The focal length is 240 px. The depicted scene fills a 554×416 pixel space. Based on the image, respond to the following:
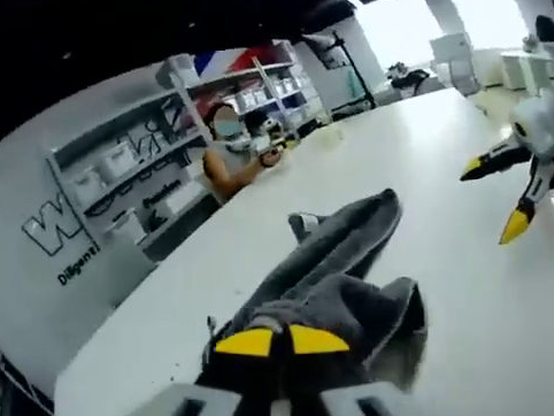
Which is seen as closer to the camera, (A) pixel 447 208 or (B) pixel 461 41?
(A) pixel 447 208

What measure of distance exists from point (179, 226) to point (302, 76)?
4293 millimetres

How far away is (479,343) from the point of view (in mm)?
156

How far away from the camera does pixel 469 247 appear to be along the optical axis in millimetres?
269

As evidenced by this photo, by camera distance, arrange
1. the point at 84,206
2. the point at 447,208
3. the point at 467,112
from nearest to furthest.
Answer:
the point at 447,208, the point at 467,112, the point at 84,206

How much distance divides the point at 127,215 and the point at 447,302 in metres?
2.203

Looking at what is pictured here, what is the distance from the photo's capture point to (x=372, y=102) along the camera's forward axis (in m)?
1.867

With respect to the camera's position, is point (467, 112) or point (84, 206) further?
point (84, 206)

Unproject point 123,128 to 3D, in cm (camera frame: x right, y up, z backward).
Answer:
(-175.4, 91.4, -224.5)

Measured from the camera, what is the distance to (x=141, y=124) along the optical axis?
247.2 centimetres

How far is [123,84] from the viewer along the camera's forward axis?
2.358 meters

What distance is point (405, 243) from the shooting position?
36.1cm

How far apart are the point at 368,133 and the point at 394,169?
0.568 metres

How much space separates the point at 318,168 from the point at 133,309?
87.5cm

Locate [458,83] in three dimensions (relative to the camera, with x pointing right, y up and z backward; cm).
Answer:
(346.5, 249.9, -325.8)

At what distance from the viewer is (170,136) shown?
2743mm

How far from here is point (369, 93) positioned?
6.043 ft

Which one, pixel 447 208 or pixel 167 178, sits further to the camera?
pixel 167 178

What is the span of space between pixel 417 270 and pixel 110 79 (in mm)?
3498

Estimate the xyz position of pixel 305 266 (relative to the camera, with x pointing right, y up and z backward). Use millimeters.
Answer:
(44, -92, -375)

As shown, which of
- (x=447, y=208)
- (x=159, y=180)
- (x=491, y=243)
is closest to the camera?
(x=491, y=243)

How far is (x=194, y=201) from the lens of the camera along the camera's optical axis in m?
2.211

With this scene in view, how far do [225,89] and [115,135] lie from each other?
196.0 cm
